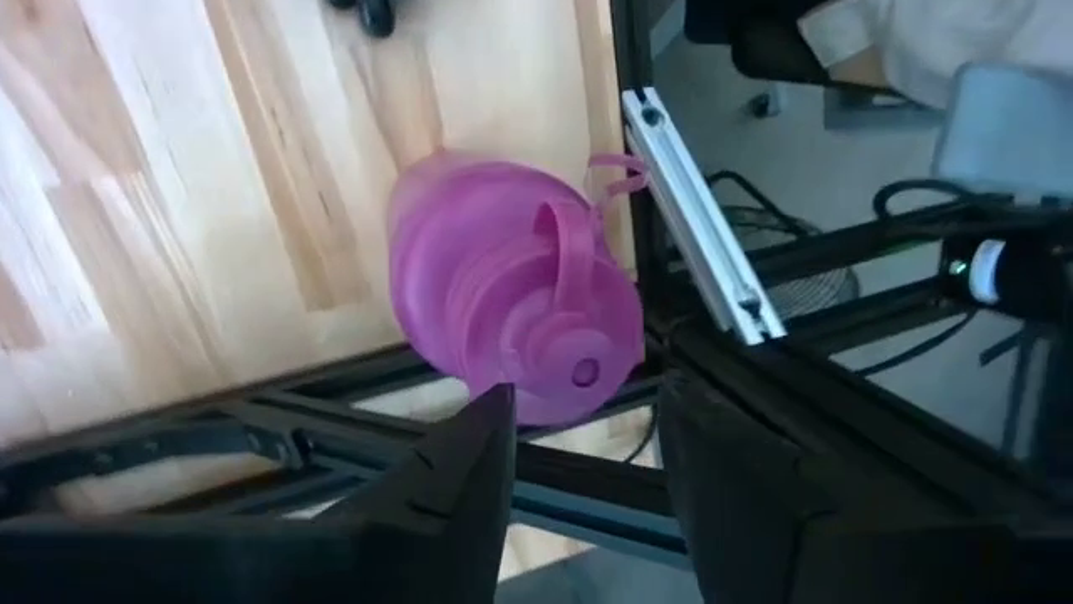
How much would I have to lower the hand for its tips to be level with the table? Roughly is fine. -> 20 cm
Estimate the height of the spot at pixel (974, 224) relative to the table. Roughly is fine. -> 3 cm
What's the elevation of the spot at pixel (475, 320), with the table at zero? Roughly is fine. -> 16 cm
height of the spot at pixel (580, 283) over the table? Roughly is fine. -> 18 cm
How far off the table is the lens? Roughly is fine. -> 29 cm
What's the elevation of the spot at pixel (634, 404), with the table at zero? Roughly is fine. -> 2 cm
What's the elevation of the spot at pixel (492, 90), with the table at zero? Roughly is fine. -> 0 cm
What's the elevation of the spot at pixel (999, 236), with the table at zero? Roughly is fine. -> 5 cm
